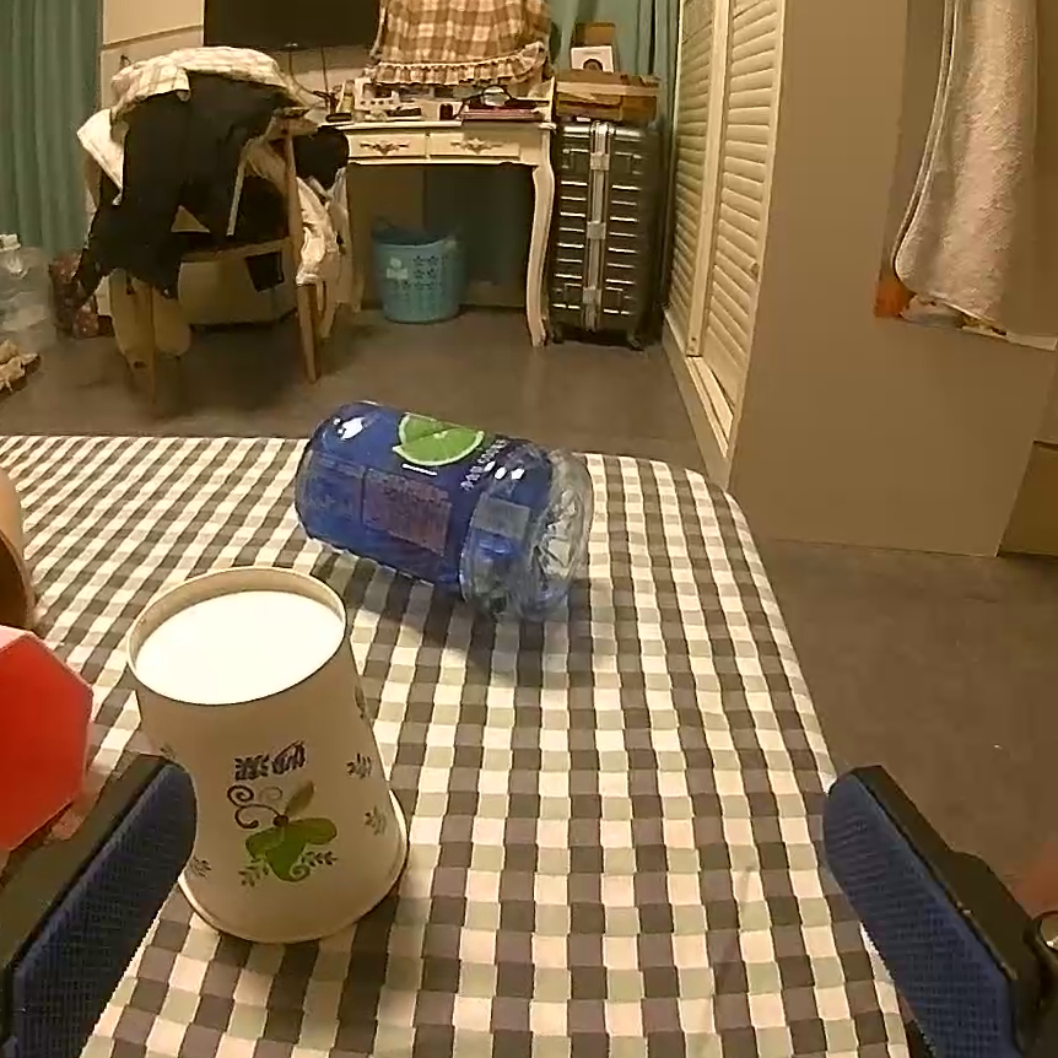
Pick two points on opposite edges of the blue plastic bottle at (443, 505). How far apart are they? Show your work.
True span ≈ 6.1 cm
Endpoints: (424, 580), (464, 428)
Apparent span = sqrt((464 - 424)^2 + (580 - 428)^2) = 157 px
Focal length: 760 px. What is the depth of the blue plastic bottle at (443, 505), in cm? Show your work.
Depth = focal length * true span / apparent span = 760 * 6.1 / 157 = 29.5 cm
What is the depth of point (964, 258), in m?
1.006
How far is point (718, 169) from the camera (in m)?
1.689
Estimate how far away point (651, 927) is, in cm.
18.8
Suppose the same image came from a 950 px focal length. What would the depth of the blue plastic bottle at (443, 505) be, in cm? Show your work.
Depth = focal length * true span / apparent span = 950 * 6.1 / 157 = 36.9 cm
